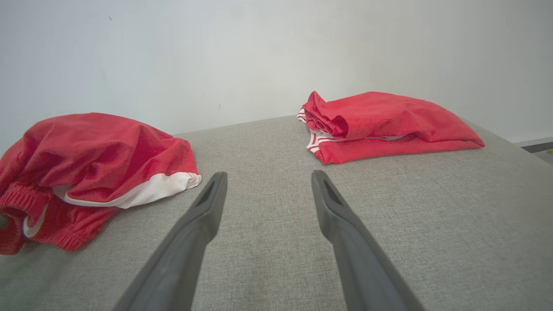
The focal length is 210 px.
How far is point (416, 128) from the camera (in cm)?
26.1
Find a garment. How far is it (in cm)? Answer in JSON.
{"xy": [94, 160], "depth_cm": 21.0}
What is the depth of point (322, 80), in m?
0.575
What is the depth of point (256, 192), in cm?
24.3
